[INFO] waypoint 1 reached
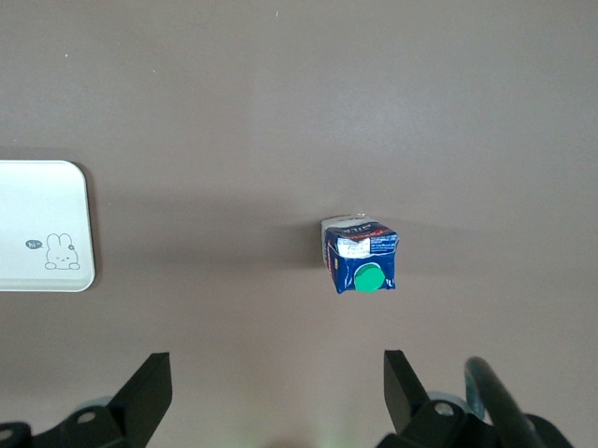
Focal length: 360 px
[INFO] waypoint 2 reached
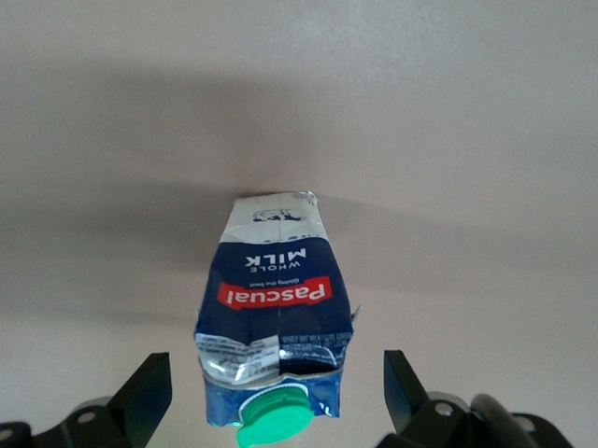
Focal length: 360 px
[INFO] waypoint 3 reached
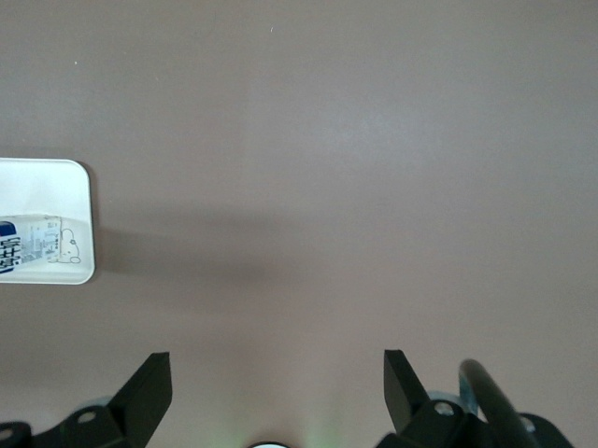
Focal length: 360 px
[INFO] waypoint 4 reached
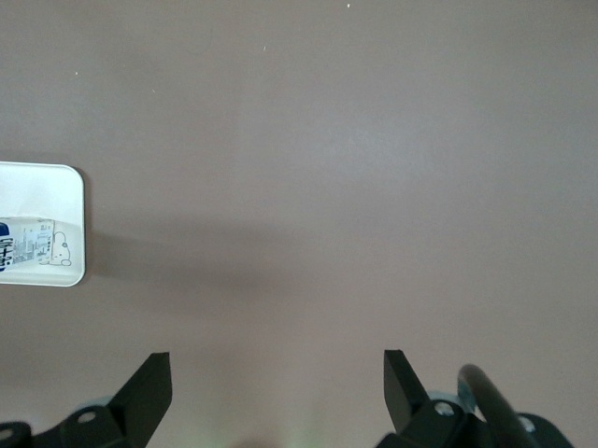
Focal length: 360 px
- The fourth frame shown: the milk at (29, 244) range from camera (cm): 59
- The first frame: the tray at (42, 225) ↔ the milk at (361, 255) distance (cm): 54
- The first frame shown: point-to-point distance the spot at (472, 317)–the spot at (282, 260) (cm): 34
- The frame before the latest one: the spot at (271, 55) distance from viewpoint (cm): 59
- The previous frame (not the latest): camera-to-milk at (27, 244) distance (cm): 55
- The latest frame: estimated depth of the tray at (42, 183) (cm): 64
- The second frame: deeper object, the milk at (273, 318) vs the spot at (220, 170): spot at (220, 170)
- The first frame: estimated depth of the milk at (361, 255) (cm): 39
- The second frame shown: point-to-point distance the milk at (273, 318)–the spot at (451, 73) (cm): 25
